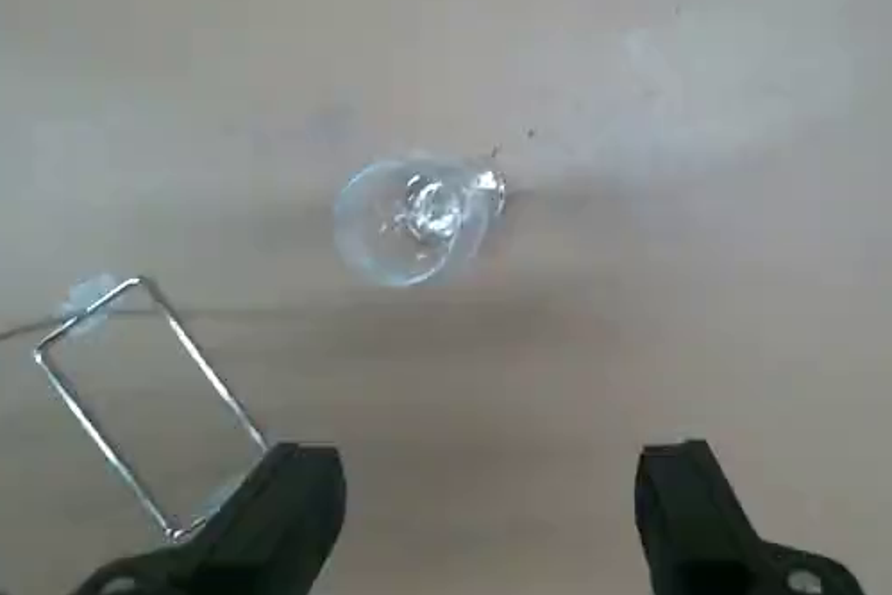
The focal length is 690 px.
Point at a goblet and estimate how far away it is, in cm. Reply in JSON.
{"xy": [412, 218], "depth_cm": 54.3}
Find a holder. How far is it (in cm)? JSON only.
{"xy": [140, 399], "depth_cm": 57.2}
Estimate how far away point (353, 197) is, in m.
0.543
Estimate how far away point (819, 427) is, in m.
0.551
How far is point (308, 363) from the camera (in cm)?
56.2
